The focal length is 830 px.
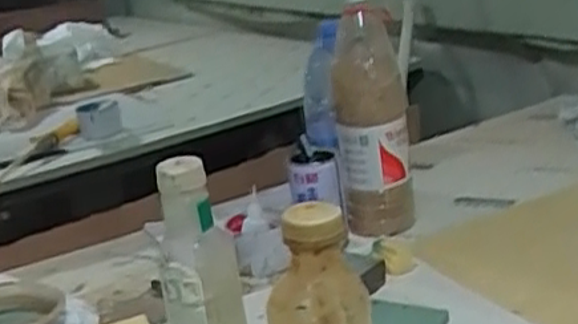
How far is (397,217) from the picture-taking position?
105.6 centimetres

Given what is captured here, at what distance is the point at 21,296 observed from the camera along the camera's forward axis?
0.95m

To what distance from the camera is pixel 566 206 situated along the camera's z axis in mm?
1033

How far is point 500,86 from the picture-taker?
169.6 cm

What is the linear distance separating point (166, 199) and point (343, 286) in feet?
0.72

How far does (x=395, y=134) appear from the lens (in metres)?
1.02

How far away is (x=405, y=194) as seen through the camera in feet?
3.49

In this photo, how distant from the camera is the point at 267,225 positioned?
3.307 ft

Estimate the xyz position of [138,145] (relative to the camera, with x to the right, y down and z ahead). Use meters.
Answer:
(-0.294, -0.032, 1.624)

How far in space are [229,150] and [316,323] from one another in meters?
1.14

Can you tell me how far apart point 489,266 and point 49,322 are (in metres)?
0.49

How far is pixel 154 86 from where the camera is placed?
84.17 inches

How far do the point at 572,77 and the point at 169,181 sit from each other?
1212mm

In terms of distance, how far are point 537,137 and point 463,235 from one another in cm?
40.5

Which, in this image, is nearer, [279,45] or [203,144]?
[203,144]

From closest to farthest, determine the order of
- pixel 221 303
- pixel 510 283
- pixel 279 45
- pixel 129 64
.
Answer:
pixel 221 303 → pixel 510 283 → pixel 279 45 → pixel 129 64

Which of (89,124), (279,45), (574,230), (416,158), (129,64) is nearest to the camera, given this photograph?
(574,230)

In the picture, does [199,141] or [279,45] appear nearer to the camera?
[199,141]

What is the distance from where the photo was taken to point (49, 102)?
1.91m

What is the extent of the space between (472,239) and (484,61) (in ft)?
2.29

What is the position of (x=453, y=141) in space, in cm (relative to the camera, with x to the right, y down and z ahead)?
(27.5, -3.4, 138.7)

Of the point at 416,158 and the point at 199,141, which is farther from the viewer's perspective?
the point at 199,141

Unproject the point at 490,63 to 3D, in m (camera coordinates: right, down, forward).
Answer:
(0.396, -0.194, 1.634)
